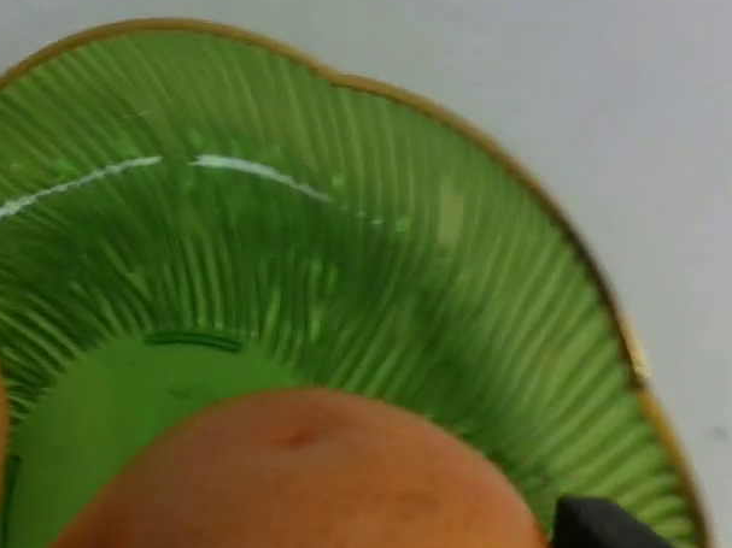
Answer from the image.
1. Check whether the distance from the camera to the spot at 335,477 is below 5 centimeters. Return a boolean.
False
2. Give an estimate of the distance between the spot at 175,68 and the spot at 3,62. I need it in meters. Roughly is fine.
That's roughly 0.09 meters.
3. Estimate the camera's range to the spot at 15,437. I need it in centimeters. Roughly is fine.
Somewhere near 29 centimeters.
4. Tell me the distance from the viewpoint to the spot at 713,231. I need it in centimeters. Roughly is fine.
Estimated at 26 centimeters.
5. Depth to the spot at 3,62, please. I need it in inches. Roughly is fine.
I'd estimate 13 inches.
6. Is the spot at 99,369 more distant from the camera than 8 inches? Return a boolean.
True
